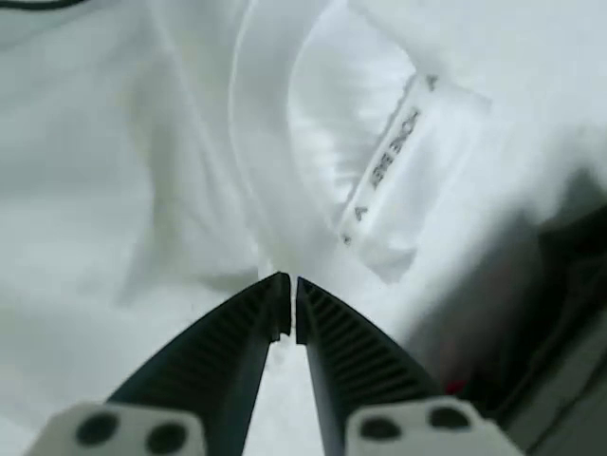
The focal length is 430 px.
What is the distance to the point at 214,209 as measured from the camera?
14.7 centimetres

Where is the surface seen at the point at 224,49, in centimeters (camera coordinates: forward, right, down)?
(13.8, -2.8, -5.7)

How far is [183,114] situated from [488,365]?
14.5cm

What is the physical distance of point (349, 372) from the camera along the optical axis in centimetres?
9.2

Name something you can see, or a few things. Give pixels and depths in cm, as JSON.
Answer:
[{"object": "white shirt", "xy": [143, 142], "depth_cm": 13.9}, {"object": "collar label", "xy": [389, 181], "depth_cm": 15.6}]

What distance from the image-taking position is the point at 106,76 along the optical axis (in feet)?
0.436

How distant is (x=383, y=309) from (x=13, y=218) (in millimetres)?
131

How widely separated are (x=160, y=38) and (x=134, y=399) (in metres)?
0.106

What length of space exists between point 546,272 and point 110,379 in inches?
6.66

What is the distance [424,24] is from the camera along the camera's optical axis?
148 millimetres

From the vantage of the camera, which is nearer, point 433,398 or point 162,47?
point 433,398

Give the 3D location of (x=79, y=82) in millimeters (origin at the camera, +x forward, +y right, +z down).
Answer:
(132, -72, -45)

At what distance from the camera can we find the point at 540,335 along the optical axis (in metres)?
0.152

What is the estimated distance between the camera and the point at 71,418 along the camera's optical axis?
0.073 meters

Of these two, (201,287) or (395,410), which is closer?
(395,410)

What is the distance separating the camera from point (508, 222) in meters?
0.168

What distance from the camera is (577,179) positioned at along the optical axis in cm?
17.0

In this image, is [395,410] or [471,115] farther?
[471,115]
